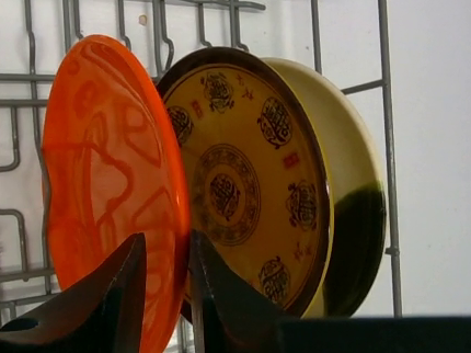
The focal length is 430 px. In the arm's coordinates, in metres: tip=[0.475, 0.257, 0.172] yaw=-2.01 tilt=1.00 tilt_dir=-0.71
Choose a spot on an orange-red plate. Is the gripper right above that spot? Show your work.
Orange-red plate: at (105, 159)
Where the gripper would land: (167, 241)
Error right in the image ~ -0.013 m
Error up in the image ~ 0.033 m
Image right, in the arm's axes = (cos(yaw), sin(yaw)) = (cos(-2.01), sin(-2.01)) = (-0.425, -0.905)
Image up, in the arm's axes = (-sin(yaw), cos(yaw)) = (0.905, -0.425)
Move = error right * image right + error up * image up = -0.013 * (-0.425, -0.905) + 0.033 * (0.905, -0.425) = (0.035, -0.002) m
Goal = tip + move = (0.475, 0.257) + (0.035, -0.002) = (0.510, 0.255) m
Length of the move = sqrt(0.035**2 + (-0.002)**2) = 0.035 m
Lined up (within 0.02 m)? 0.035 >= 0.02, so no
